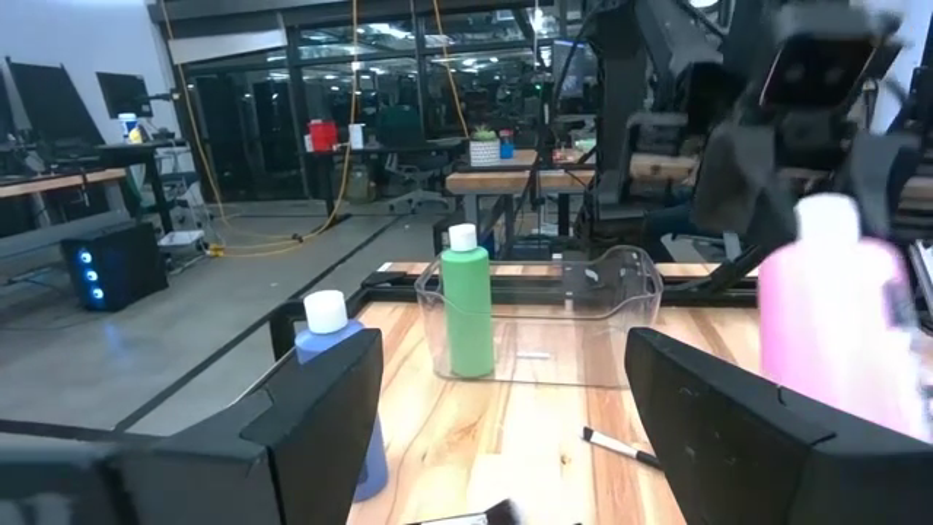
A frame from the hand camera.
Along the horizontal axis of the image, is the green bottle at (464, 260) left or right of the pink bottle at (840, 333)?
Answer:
left
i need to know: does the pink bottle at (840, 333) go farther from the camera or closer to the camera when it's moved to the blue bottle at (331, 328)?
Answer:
farther
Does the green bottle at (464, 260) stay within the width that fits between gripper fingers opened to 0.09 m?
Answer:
yes
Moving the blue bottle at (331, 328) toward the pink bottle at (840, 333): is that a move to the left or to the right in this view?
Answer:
right
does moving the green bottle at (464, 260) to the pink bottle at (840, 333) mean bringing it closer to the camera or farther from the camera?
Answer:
closer
